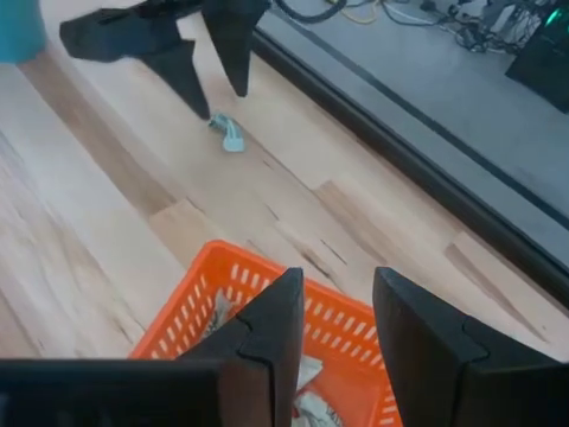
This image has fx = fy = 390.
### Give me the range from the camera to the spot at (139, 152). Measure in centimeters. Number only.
34.0

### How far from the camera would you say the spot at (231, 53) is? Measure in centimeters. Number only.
32.8

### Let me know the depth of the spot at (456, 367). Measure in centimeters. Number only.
5.9

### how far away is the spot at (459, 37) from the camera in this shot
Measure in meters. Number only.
2.525

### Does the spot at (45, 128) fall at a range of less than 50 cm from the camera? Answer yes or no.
yes

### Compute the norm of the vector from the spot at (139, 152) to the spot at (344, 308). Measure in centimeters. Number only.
22.5

